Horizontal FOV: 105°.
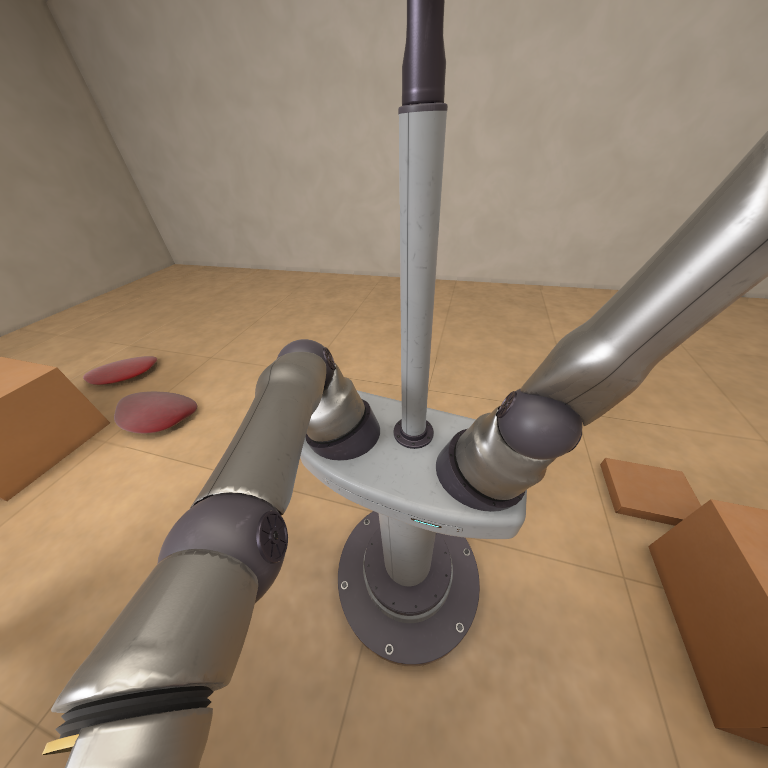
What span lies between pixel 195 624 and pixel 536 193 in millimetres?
3548

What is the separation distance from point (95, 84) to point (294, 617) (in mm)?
5418

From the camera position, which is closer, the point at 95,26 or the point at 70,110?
the point at 95,26

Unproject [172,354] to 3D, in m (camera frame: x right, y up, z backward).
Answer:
(-1.796, 0.250, -2.478)

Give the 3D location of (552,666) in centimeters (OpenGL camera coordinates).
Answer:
(54.2, -90.9, -93.9)

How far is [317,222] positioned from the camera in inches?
136.05

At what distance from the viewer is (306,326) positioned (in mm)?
2745

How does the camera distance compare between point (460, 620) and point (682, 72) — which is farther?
point (682, 72)

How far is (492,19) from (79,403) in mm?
3853

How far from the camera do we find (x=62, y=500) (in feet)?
4.83

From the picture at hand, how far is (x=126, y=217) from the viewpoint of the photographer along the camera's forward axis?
374.6 cm

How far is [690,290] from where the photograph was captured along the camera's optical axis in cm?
27.0

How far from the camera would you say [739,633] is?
2.630 ft

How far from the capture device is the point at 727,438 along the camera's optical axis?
5.160 ft

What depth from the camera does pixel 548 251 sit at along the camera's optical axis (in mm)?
2994

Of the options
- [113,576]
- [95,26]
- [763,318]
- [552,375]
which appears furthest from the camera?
[95,26]

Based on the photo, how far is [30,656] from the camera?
101.7cm

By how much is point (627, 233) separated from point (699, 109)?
0.85 meters

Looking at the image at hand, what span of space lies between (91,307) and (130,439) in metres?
2.67

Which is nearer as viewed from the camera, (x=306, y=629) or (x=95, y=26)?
(x=306, y=629)

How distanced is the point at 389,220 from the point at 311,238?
102.6 cm

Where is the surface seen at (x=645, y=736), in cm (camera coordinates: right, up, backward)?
(73.8, -99.4, -82.3)

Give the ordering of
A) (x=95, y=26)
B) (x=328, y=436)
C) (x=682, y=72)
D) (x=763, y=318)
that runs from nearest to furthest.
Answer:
(x=328, y=436) → (x=682, y=72) → (x=763, y=318) → (x=95, y=26)
